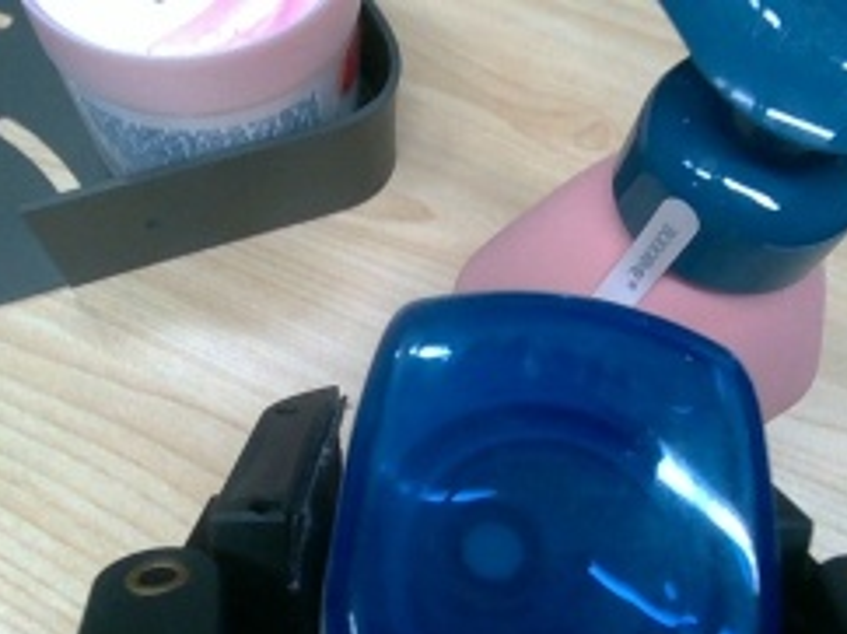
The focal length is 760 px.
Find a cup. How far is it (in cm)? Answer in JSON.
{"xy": [201, 78], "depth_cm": 19.4}
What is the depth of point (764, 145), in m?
0.108
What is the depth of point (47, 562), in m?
0.215
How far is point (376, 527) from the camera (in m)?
0.079
